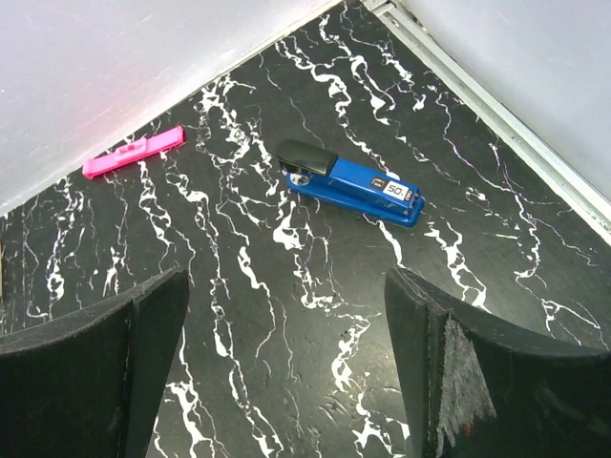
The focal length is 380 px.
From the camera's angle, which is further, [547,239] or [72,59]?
[72,59]

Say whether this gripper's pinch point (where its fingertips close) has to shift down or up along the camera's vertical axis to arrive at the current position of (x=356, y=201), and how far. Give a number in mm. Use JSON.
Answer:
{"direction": "up", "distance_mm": 48}

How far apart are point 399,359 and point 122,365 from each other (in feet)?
0.28

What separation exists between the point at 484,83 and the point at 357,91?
140mm

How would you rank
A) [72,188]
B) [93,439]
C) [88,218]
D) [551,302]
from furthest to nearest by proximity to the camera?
[72,188] > [88,218] > [551,302] > [93,439]

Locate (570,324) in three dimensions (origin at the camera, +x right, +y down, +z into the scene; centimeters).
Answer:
(20.4, 7.1, 28.7)

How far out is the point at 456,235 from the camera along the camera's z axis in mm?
343

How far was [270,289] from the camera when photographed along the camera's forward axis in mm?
380

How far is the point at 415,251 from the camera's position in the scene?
34.9cm

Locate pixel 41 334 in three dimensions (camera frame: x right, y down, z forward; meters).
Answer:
(-0.056, 0.022, 0.079)

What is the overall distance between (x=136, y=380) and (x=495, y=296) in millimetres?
294

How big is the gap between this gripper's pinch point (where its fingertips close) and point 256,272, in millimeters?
249

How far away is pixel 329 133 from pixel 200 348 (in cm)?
27.5

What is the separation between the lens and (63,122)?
20.70 inches

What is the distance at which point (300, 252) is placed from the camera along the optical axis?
38.7cm

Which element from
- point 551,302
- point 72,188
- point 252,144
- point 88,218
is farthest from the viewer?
point 72,188

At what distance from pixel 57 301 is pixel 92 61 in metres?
0.31

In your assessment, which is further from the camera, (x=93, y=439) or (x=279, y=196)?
(x=279, y=196)

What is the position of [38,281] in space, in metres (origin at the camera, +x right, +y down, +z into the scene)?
(-0.352, 0.065, 0.489)

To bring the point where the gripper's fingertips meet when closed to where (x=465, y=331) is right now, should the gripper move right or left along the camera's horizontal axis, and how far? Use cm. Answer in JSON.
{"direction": "right", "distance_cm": 4.2}

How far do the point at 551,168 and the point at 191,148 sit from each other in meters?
0.41

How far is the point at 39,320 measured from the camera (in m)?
0.46

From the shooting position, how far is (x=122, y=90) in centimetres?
52.4

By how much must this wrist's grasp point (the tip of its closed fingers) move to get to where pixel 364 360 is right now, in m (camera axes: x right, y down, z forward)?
(0.058, 0.094, 0.175)

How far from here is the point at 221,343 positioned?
37.3 centimetres

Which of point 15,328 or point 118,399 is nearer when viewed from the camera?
point 118,399

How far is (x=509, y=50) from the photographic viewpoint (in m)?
0.36
